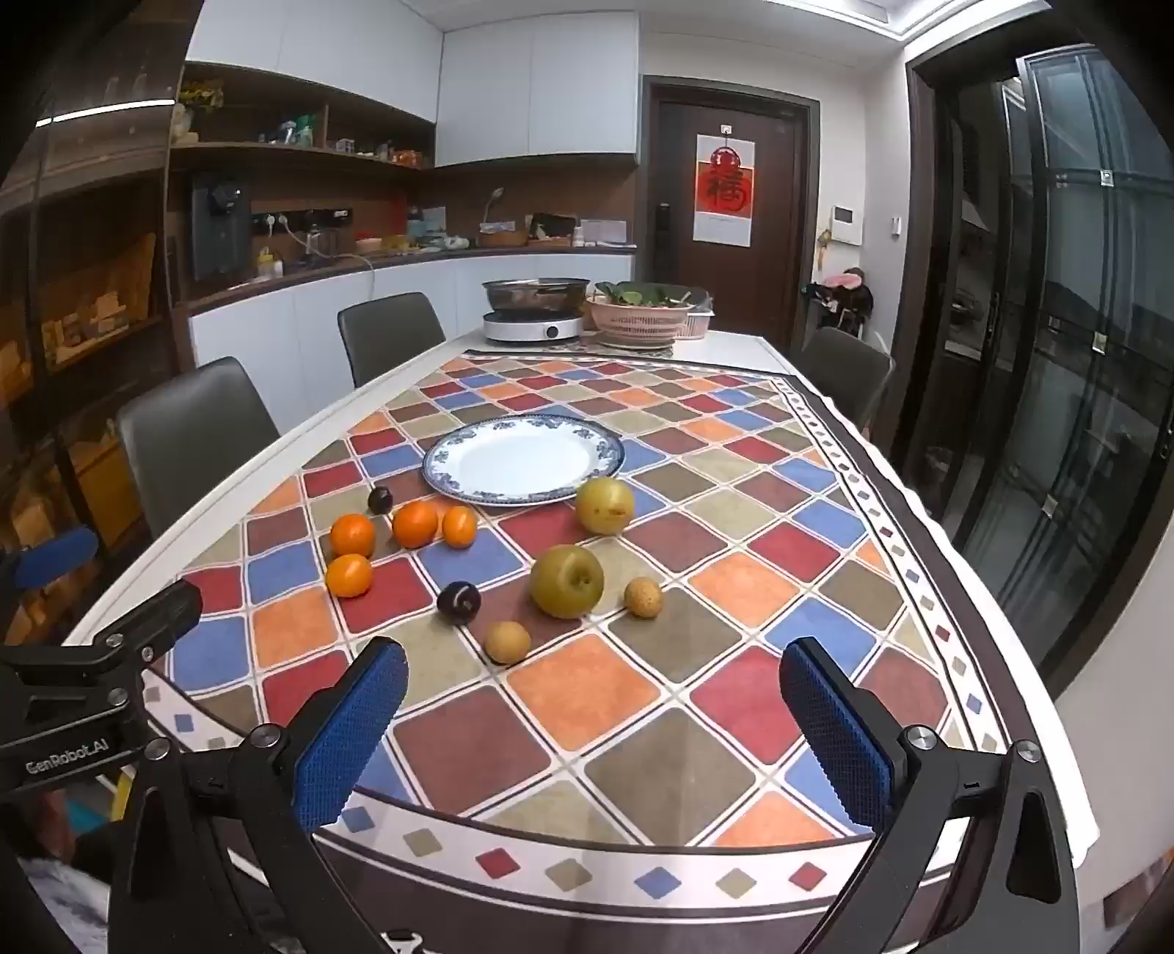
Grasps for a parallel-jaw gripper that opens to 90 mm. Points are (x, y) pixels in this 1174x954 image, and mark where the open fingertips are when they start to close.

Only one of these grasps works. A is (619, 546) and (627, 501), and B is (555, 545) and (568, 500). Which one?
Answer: A

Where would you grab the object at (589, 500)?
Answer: [[564, 516], [643, 523]]

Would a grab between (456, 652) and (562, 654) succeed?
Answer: Yes

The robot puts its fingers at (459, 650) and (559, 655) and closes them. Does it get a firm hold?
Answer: Yes

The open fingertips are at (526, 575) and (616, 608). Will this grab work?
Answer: Yes

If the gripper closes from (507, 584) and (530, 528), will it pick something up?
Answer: No

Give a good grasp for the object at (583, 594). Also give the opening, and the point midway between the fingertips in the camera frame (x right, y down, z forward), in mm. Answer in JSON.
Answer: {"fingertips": [[522, 586], [613, 607]], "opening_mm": 65, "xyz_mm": [-18, 60, 297]}

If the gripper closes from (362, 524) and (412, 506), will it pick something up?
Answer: No

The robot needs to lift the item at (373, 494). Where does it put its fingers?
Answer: [[371, 522], [395, 494]]

